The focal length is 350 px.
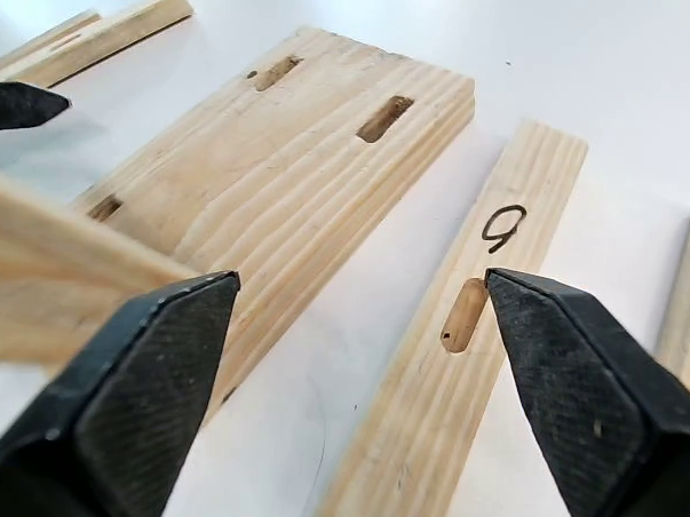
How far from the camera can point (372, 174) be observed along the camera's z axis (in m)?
0.174

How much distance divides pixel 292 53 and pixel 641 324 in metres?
0.248

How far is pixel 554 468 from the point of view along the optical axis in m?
0.066

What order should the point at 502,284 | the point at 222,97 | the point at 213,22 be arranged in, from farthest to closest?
the point at 213,22
the point at 222,97
the point at 502,284

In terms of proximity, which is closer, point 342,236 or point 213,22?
point 342,236

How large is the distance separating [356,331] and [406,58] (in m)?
0.167

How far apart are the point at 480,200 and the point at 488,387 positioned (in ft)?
0.283

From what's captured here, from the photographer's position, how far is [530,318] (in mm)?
77

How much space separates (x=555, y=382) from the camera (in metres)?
0.066

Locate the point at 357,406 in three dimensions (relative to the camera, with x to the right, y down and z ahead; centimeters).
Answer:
(0.5, 6.2, 14.3)

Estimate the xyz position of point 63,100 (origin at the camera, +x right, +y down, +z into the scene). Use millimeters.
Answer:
(-186, -104, 237)

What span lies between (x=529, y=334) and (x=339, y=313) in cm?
10.2

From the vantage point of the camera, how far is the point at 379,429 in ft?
0.397

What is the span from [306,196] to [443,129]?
88 mm

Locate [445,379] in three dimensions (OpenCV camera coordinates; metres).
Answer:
(0.037, 0.045, 0.126)

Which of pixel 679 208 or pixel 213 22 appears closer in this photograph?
pixel 679 208

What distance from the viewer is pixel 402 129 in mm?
186

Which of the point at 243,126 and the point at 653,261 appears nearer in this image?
the point at 653,261

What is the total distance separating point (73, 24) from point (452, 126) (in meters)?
0.420

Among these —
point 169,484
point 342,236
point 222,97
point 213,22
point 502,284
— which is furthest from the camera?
point 213,22

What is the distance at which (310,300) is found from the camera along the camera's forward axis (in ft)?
0.566

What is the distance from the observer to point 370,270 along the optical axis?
17.7cm

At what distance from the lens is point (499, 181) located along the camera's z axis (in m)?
0.168
